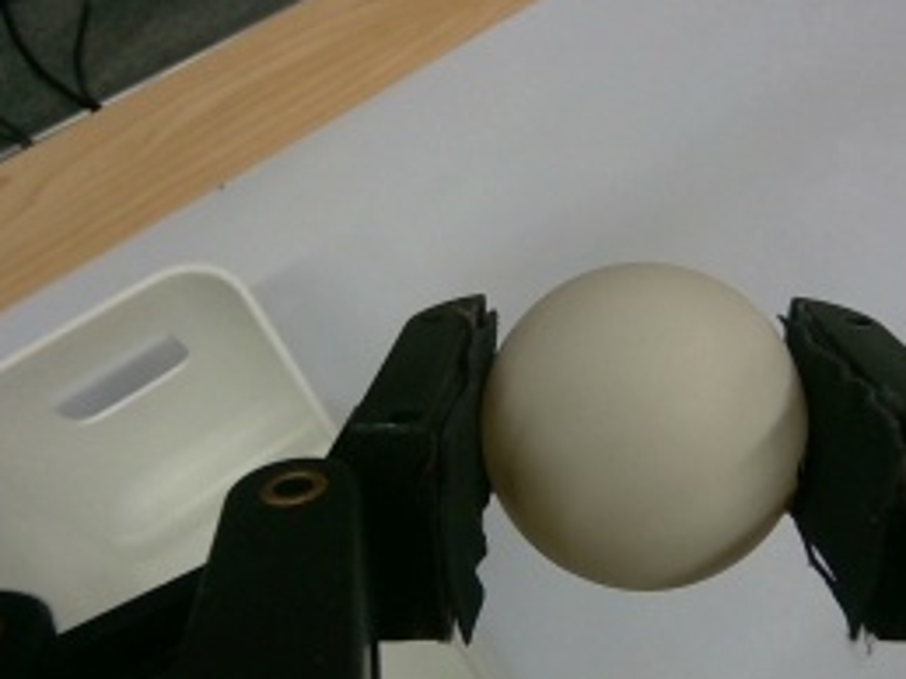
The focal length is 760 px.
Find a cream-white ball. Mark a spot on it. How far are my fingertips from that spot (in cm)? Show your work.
Where the fingertips would meet: at (631, 386), depth ~ 11.4 cm
Cream-white ball: at (645, 414), depth ~ 8.5 cm
Forward = object depth - fingertip depth = 8.5 - 11.4 = -2.9 cm
Right of the fingertips ~ -0.1 cm
Down from the fingertips ~ 0.1 cm
Straight-line distance = sqrt(forward**2 + right**2 + down**2) = sqrt((-2.9)**2 + (-0.1)**2 + 0.1**2) = 2.9 cm
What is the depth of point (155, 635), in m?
0.067
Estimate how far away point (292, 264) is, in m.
0.326
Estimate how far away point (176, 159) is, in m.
0.376
